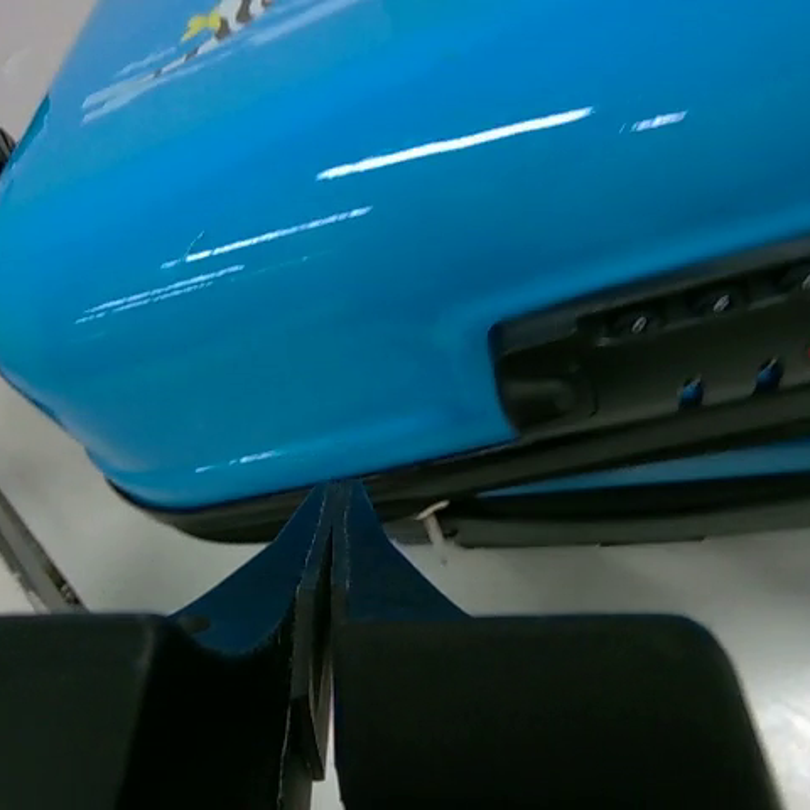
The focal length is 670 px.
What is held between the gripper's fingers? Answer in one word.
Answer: Nothing
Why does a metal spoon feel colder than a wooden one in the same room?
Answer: Metal conducts heat away from your hand faster than wood does.
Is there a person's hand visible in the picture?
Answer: No, there is no hand in view.
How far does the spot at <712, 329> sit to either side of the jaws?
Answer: 87 mm to the right
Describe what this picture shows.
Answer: A dark gripper is in front of a shiny blue hard-shelled case with black trim, a recessed black panel and part of a striped fish picture, on a pale surface.
